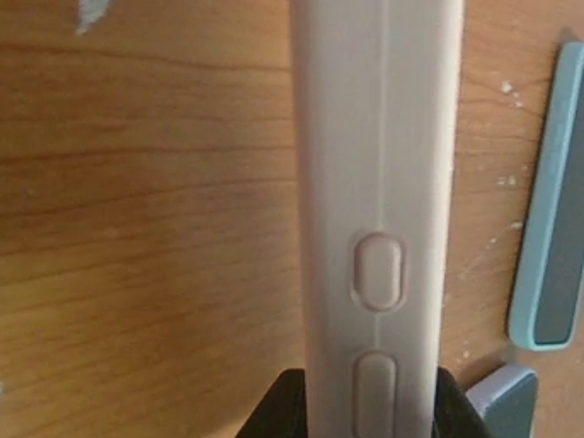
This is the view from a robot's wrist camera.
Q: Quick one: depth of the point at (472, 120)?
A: 245 mm from the camera.
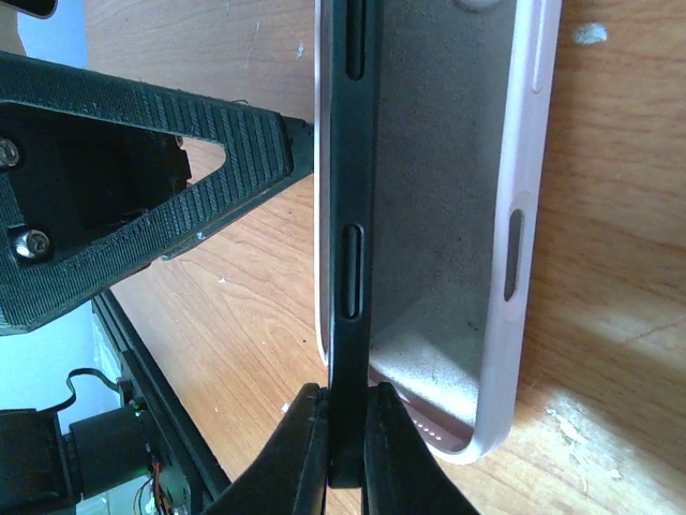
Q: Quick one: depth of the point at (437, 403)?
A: 115 mm from the camera.
